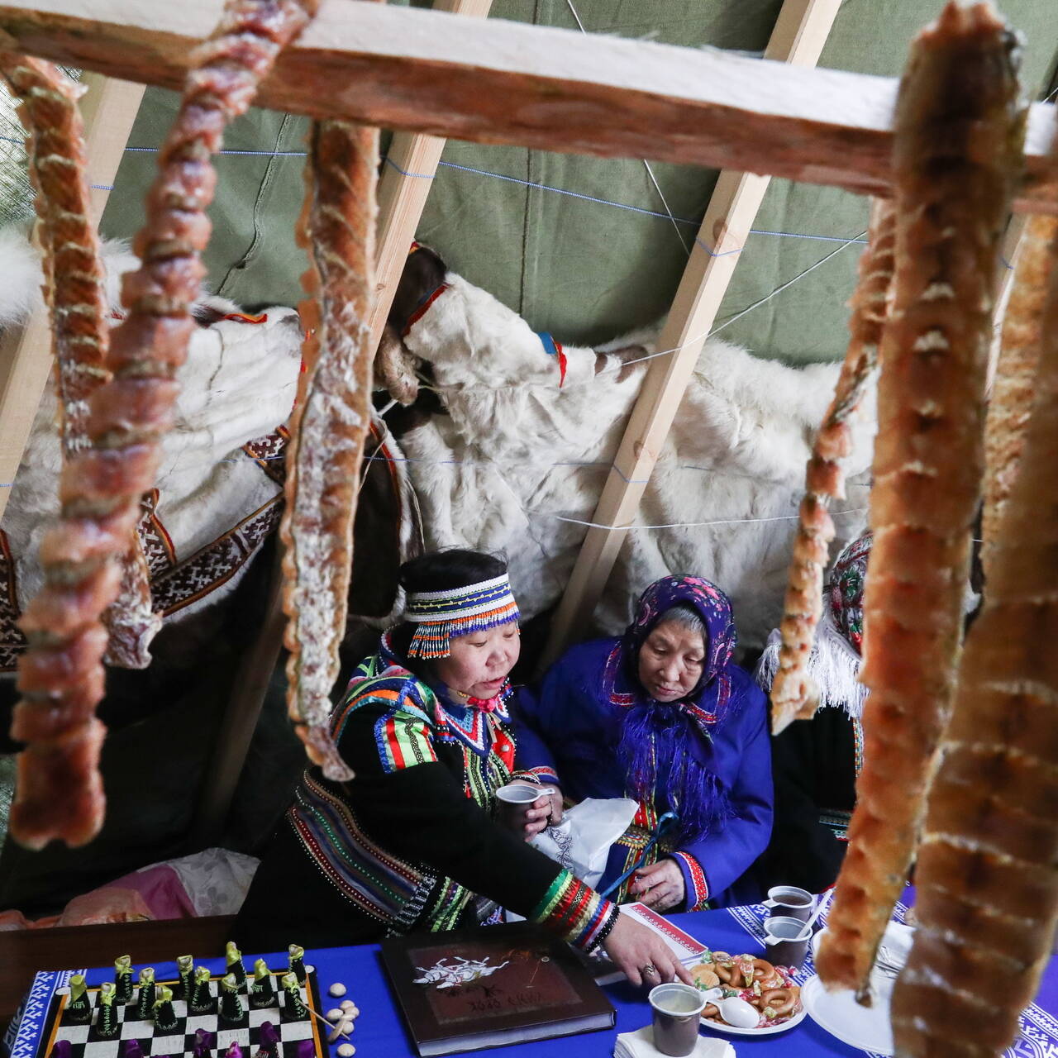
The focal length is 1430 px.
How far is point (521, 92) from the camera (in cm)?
116.2
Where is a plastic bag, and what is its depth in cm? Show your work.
Position in the image: (588, 836)
Edges: (558, 860), (631, 799)
Size in pixels = √((631 - 558)² + (860 - 799)²) = 95 px
Physical size ≈ 15.0 cm
Depth = focal length × physical size / size in pixels = 1430 × 15.0 / 95 = 225.8 cm
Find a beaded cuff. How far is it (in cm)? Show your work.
Position in the image: (575, 912)
Edges: (545, 893), (607, 932)
Size in pixels = √((607 - 545)² + (932 - 893)²) = 73 px
Physical size ≈ 10.6 cm
Depth = focal length × physical size / size in pixels = 1430 × 10.6 / 73 = 207.6 cm
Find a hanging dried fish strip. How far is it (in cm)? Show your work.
Position in the image: (327, 422)
Edges: (311, 755), (348, 126)
Size in pixels = √((348 - 311)² + (755 - 126)²) = 630 px
Physical size ≈ 54.5 cm
Depth = focal length × physical size / size in pixels = 1430 × 54.5 / 630 = 123.7 cm
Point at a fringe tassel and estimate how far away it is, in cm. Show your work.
Position in the image: (823, 668)
Edges: (768, 642), (866, 688)
Size in pixels = √((866 - 768)² + (688 - 642)²) = 108 px
Physical size ≈ 20.7 cm
Depth = focal length × physical size / size in pixels = 1430 × 20.7 / 108 = 274.1 cm
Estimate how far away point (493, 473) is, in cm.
260.0
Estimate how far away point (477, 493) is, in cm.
260.7
